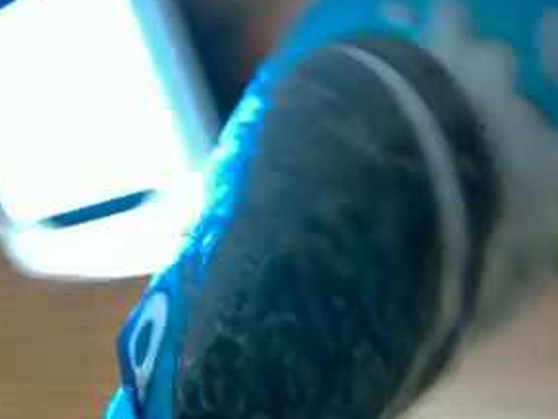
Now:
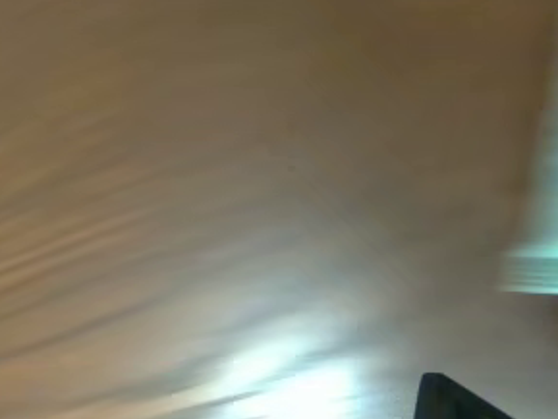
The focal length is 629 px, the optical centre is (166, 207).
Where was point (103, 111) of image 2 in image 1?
out of view
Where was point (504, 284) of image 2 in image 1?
out of view
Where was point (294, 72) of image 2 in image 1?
out of view
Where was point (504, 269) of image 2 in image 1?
out of view
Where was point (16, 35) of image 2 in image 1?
out of view
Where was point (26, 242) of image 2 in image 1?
out of view
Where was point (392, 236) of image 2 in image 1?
out of view
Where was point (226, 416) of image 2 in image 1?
out of view
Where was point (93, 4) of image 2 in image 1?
out of view
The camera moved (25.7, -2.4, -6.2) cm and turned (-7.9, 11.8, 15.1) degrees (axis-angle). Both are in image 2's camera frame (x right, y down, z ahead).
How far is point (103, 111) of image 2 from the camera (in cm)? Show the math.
In image 1: out of view, so can't triangulate
Depth by eye ~ 22.7 cm
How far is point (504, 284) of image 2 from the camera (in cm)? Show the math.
In image 1: out of view, so can't triangulate
Depth by eye ~ 20.2 cm
